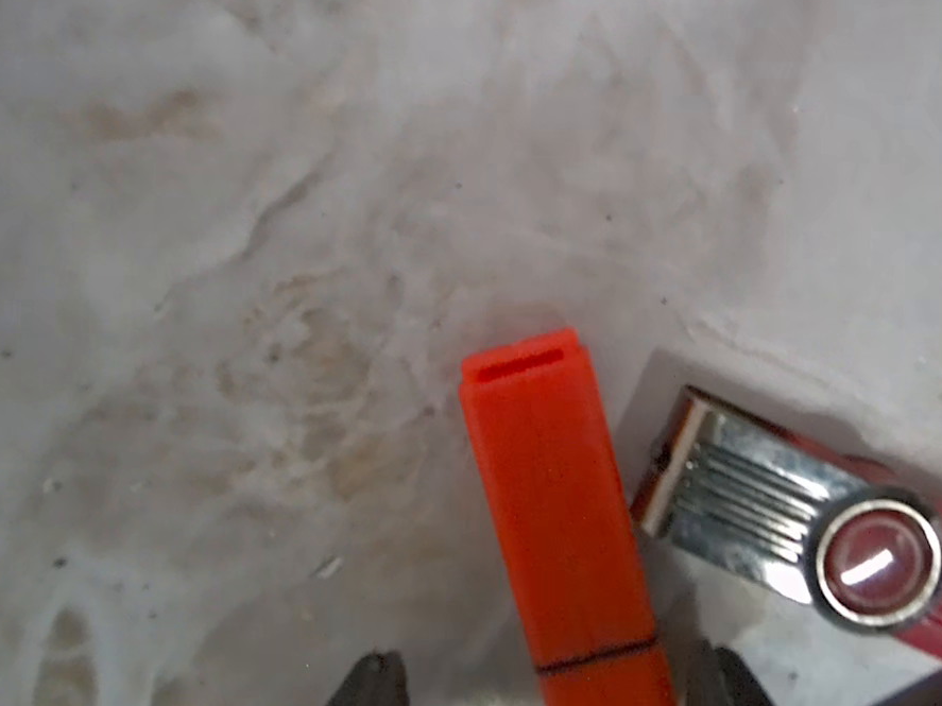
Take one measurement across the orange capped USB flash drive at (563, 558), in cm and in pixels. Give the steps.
True size ≈ 1.6 cm
Endpoints: (507, 573), (635, 541)
Apparent size = √((635 - 507)² + (573 - 541)²) = 132 px
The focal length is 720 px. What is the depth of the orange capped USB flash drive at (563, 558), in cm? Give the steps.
Depth = focal length · true size / apparent size = 720 · 1.6 / 132 = 8.7 cm
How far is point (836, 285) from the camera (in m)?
0.092
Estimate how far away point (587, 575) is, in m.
0.087
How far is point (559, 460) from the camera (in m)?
0.085
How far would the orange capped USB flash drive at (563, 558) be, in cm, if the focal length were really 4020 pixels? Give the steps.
Depth = focal length · true size / apparent size = 4020 · 1.6 / 132 = 48.7 cm
